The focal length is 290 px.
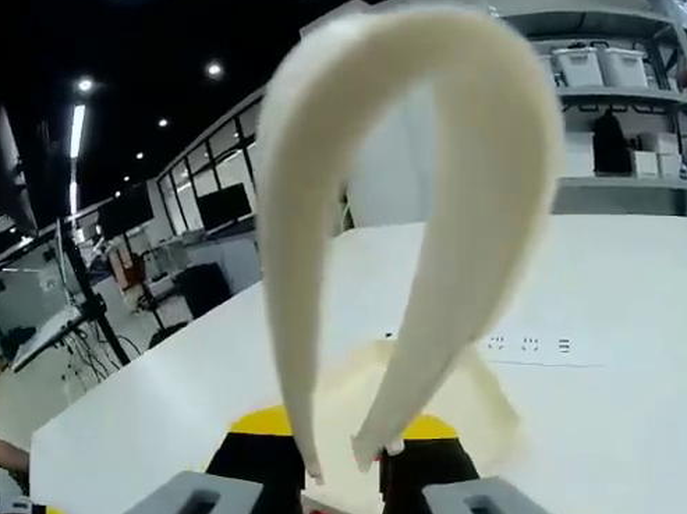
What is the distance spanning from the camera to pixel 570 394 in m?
0.195

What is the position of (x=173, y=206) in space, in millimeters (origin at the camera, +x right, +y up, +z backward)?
(-3097, 963, -4696)

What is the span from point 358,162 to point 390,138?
362mm

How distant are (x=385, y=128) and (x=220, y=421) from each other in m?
2.416

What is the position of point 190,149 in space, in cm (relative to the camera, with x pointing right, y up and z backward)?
(-264.3, 191.1, -438.6)

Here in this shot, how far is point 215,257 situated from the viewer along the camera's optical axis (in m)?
2.411

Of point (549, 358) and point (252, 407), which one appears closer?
point (549, 358)

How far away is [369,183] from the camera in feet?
8.282

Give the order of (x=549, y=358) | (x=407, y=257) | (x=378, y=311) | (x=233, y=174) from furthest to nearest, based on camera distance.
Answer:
(x=233, y=174) → (x=407, y=257) → (x=378, y=311) → (x=549, y=358)

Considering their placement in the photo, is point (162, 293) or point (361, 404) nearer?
point (361, 404)

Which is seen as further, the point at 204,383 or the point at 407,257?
the point at 407,257

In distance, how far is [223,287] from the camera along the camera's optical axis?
93.04 inches

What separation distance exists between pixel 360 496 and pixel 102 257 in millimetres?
4629

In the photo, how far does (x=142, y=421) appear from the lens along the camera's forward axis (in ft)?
0.981

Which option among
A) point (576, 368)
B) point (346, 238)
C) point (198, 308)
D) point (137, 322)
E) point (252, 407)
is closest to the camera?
point (576, 368)

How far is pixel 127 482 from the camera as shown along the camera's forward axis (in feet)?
0.621

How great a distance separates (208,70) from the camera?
2.805 m

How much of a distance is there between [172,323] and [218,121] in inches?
121.18

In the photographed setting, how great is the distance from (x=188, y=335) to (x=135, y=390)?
0.628 feet

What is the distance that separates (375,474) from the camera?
185 millimetres

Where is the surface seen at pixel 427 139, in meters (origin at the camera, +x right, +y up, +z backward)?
(0.719, 1.015, -2.328)

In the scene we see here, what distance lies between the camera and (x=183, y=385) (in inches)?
14.87

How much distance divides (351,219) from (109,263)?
361.1cm
